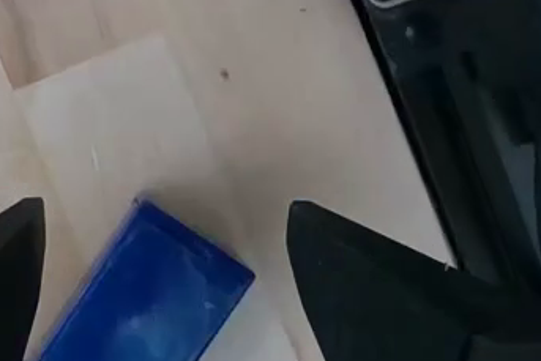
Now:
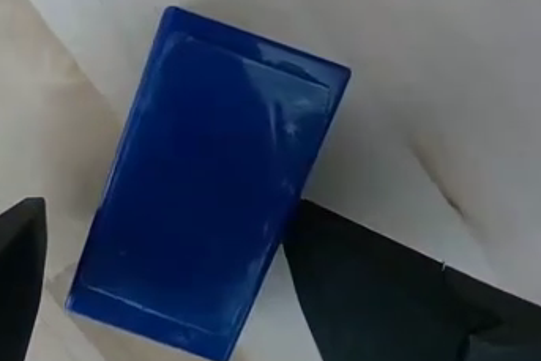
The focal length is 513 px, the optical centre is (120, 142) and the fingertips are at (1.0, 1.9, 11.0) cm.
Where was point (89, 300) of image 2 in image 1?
out of view
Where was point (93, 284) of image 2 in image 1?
out of view
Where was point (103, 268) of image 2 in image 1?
out of view
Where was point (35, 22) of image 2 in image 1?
[40, 169]
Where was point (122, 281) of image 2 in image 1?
out of view
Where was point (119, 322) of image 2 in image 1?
out of view
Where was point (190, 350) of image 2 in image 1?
out of view
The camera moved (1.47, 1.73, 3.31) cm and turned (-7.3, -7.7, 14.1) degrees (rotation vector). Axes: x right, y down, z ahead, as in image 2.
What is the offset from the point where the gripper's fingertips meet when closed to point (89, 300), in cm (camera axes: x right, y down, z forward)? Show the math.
Match in image 1: out of view, so can't triangulate
Estimated depth ~ 9.5 cm
Right of the camera = (x - centre x) * depth / focal length = (89 - 120) * 9.5 / 513 = -0.6 cm
Down from the camera = (y - centre y) * depth / focal length = (300 - 142) * 9.5 / 513 = 2.9 cm
Offset = (right, down, depth) - fingertips = (-0.6, 2.9, 9.5) - (1.0, 1.9, 11.0) = (-1.6, 1.0, -1.5) cm
Between the fingers? yes
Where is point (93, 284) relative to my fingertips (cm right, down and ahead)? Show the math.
Match in image 1: out of view, so can't triangulate
Estimated depth ~ 9.5 cm
Right of the camera = (x - centre x) * depth / focal length = (93 - 120) * 9.5 / 513 = -0.5 cm
Down from the camera = (y - centre y) * depth / focal length = (284 - 142) * 9.5 / 513 = 2.6 cm
Offset = (right, down, depth) - fingertips = (-0.5, 2.6, 9.5) - (1.0, 1.9, 11.0) = (-1.5, 0.7, -1.5) cm
Between the fingers? yes
